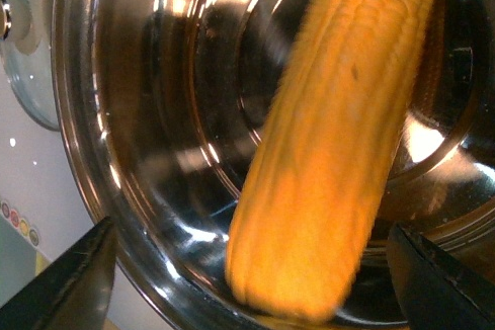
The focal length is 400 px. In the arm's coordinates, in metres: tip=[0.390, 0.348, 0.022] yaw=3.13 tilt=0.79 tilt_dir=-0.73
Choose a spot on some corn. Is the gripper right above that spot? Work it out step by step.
Corn: pixel (339, 117)
Where the gripper would land: (330, 203)
Error right in the picture ≈ 0.001 m
Error up in the picture ≈ 0.031 m
Picture right, in the arm's axes = (cos(yaw), sin(yaw)) = (cos(3.13), sin(3.13)) = (-1.000, 0.012)
Picture up, in the arm's axes = (-sin(yaw), cos(yaw)) = (-0.012, -1.000)
Move = error right · picture right + error up · picture up = 0.001 · (-1.000, 0.012) + 0.031 · (-0.012, -1.000) = (-0.001, -0.031) m
New position = tip + move = (0.390, 0.348) + (-0.001, -0.031) = (0.389, 0.317) m
Length of the move = √((-0.001)² + (-0.031)²) = 0.031 m
Lined up (within 0.02 m)? 0.031 ≥ 0.02, so no
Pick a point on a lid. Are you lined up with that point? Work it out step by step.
Lid: pixel (26, 16)
Where the gripper would land: (330, 203)
Error right in the picture ≈ -0.353 m
Error up in the picture ≈ 0.136 m
Picture right, in the arm's axes = (cos(yaw), sin(yaw)) = (cos(3.13), sin(3.13)) = (-1.000, 0.012)
Picture up, in the arm's axes = (-sin(yaw), cos(yaw)) = (-0.012, -1.000)
Move = error right · picture right + error up · picture up = -0.353 · (-1.000, 0.012) + 0.136 · (-0.012, -1.000) = (0.351, -0.140) m
New position = tip + move = (0.390, 0.348) + (0.351, -0.140) = (0.741, 0.208) m
Length of the move = √(0.351² + (-0.140)²) = 0.378 m
Lined up (within 0.02 m)? 0.378 ≥ 0.02, so no
